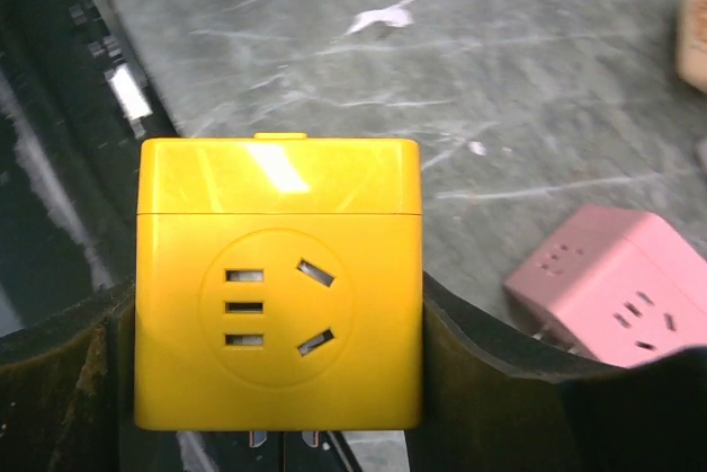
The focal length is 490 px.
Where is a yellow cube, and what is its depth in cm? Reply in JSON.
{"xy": [278, 339], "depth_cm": 9.5}
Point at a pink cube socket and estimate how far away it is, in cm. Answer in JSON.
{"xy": [620, 288], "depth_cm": 19.6}
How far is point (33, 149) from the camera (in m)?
0.258
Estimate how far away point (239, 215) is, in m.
0.096
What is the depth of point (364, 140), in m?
0.100
